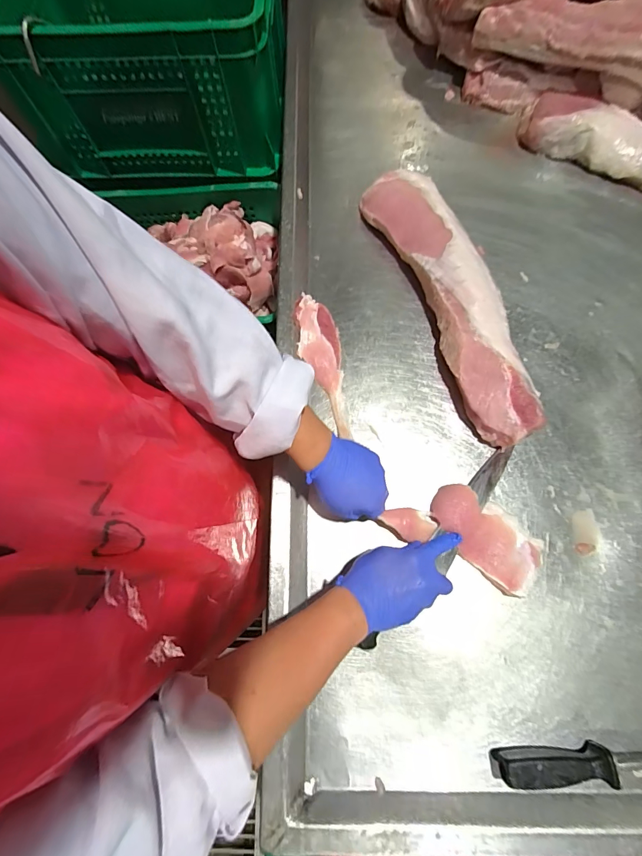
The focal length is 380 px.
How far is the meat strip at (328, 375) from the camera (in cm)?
59.5
